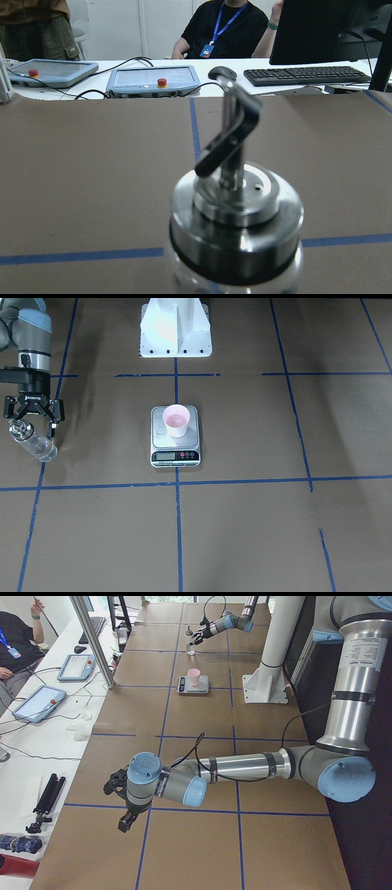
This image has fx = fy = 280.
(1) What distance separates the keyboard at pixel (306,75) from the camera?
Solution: Roughly 1024 mm from the viewpoint.
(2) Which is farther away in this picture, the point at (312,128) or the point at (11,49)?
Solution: The point at (11,49), I'd say.
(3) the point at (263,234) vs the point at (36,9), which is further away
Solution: The point at (36,9) is further.
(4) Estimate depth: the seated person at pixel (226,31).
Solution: I'd say 1615 mm.
